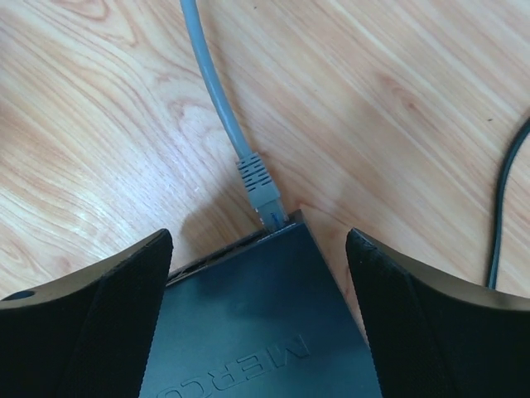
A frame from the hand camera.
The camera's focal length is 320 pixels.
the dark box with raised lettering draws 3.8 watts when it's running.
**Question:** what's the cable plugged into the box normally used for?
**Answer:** wired network connections

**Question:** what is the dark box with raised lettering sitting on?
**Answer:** the box is on a surface with a light wood grain pattern.

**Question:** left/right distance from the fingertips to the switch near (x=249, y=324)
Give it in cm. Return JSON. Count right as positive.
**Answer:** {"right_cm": -0.4}

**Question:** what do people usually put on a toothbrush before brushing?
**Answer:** toothpaste

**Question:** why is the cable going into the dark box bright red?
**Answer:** it isn't red, that cable is a greyish blue.

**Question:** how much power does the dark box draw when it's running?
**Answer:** it draws 3.8 watts.

